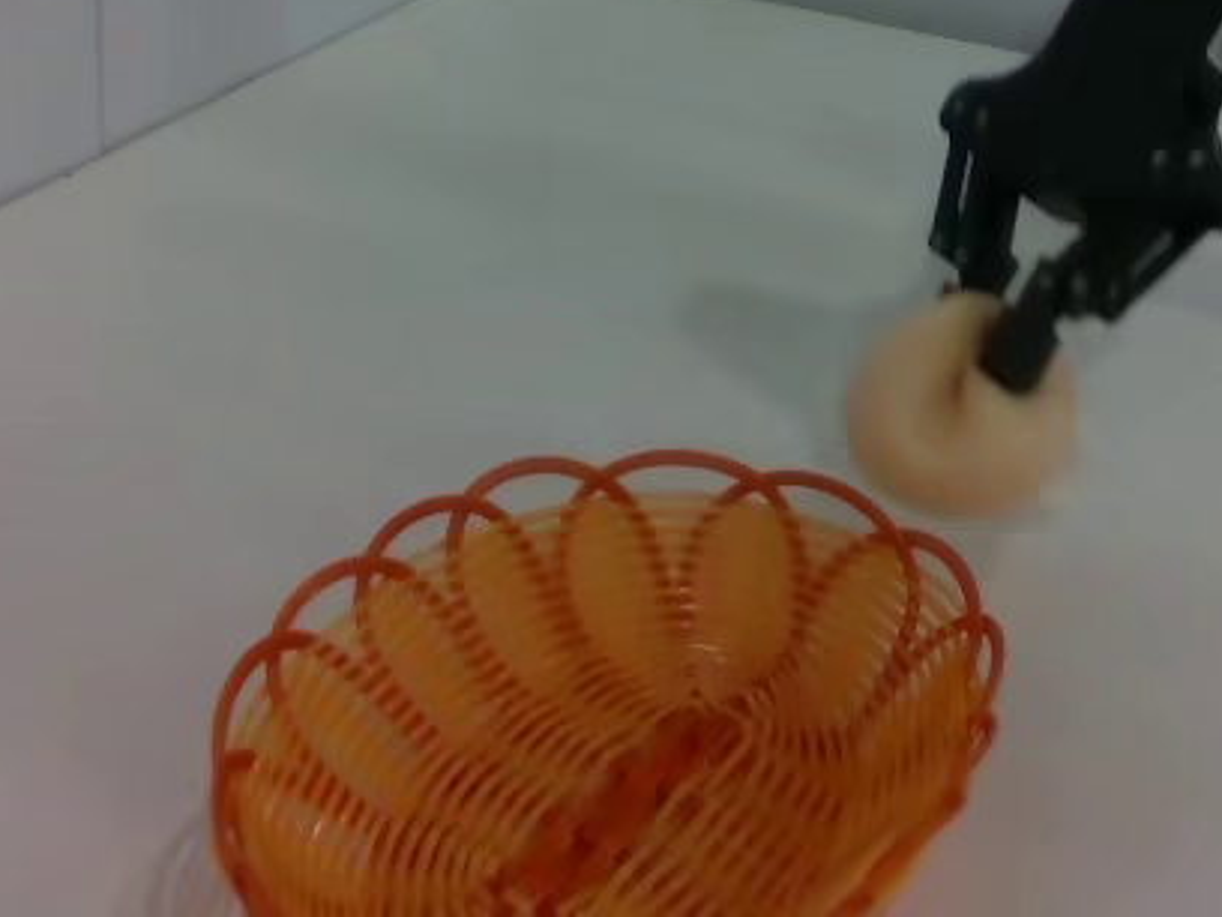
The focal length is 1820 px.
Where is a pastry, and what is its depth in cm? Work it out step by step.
Location: (956, 424)
Edge pixels: (962, 295), (962, 519)
Apparent size = 519 - 295 = 224 px
Physical size ≈ 6.0 cm
Depth = focal length * physical size / apparent size = 1820 * 6.0 / 224 = 48.8 cm
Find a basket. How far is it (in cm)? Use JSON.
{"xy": [612, 708], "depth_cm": 39.1}
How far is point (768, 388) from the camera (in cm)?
56.9
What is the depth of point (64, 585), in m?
0.440
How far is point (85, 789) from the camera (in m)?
0.380
